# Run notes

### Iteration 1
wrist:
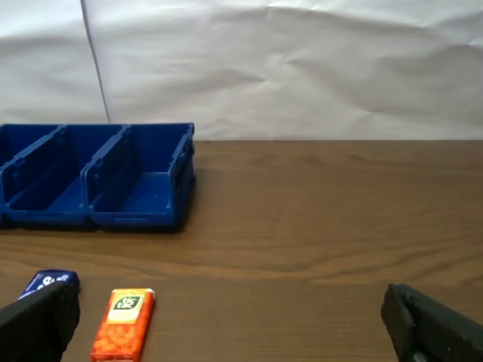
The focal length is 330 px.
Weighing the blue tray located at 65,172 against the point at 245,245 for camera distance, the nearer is the point at 245,245.

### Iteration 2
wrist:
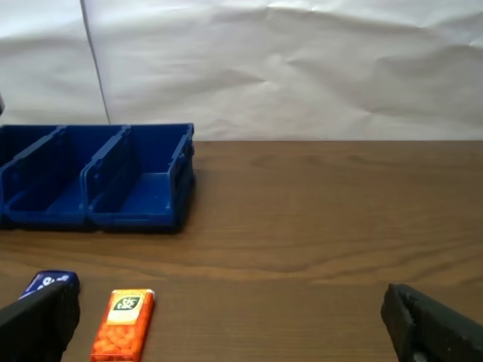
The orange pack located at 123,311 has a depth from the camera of 10.7 in.
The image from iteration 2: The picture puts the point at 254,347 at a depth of 10.2 in.
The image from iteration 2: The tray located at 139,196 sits 17.7 in from the camera.
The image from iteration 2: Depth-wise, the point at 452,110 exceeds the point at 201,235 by 7.3 in.
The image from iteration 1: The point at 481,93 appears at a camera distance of 21.7 in.
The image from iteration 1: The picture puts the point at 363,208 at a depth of 16.6 in.
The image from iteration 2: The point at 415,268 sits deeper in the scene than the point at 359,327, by 2.3 in.
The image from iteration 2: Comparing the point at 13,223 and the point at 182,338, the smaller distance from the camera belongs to the point at 182,338.
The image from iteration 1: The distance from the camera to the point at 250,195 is 17.8 in.
